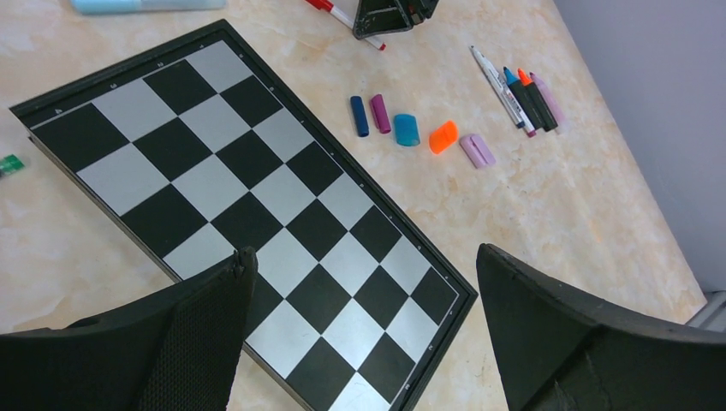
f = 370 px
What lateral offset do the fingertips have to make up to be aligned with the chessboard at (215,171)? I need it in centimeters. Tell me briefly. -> Something like 10.7 centimetres to the left.
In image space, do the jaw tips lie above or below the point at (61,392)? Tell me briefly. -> The jaw tips appear above the point at (61,392) in the picture.
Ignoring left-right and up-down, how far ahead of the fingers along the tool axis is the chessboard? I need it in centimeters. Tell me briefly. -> Around 10.1 centimetres to go.
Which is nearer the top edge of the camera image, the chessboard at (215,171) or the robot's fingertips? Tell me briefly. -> The chessboard at (215,171) is closer to the top edge than the robot's fingertips.
